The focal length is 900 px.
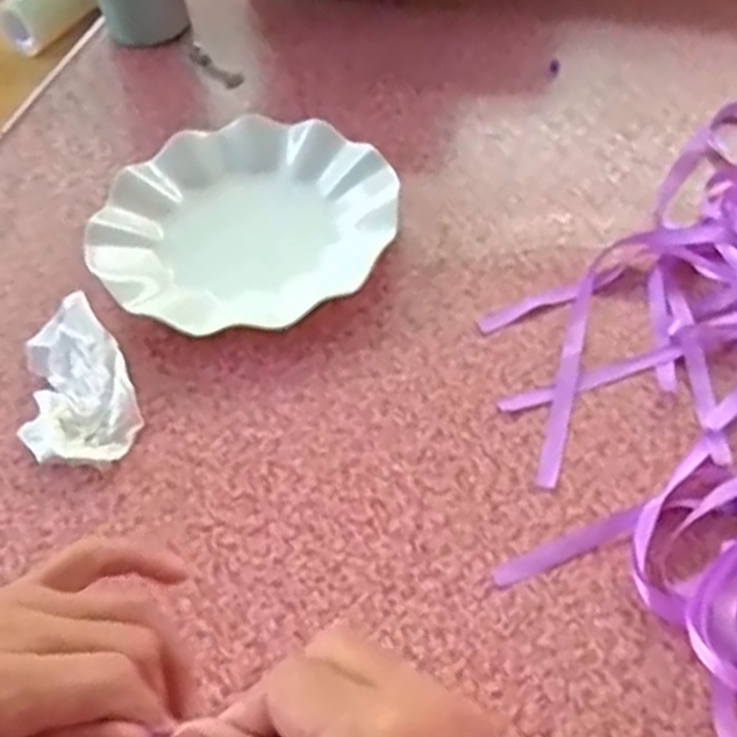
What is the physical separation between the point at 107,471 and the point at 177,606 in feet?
0.284

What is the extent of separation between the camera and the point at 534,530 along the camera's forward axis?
0.438 meters

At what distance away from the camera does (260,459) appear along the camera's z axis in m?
0.476

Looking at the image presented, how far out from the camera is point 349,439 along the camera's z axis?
1.568 feet

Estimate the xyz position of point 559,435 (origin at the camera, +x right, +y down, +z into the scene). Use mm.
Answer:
(100, 34, 466)

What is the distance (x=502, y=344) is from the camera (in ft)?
1.660

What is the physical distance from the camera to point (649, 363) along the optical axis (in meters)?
0.488

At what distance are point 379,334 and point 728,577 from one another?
226mm

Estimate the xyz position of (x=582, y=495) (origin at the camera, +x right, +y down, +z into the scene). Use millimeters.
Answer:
(107, 62, 445)

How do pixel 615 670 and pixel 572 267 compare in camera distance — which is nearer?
pixel 615 670

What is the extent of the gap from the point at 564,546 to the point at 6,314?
0.354 meters

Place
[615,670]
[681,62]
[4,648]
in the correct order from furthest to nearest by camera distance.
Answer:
[681,62]
[615,670]
[4,648]

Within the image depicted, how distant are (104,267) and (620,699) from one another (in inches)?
14.35

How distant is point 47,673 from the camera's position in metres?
0.301

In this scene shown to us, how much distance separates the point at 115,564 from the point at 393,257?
10.25 inches

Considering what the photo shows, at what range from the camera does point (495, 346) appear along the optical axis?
19.90 inches

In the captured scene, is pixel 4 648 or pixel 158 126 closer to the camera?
pixel 4 648

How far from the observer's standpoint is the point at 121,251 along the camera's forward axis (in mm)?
549

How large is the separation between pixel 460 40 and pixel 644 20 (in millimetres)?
150

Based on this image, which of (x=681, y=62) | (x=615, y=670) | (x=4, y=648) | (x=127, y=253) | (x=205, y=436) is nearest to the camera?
(x=4, y=648)

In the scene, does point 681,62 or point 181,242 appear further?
point 681,62

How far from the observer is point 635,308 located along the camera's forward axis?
0.511 meters

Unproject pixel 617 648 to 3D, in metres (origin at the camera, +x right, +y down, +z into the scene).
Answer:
(0.110, 0.122, 0.401)
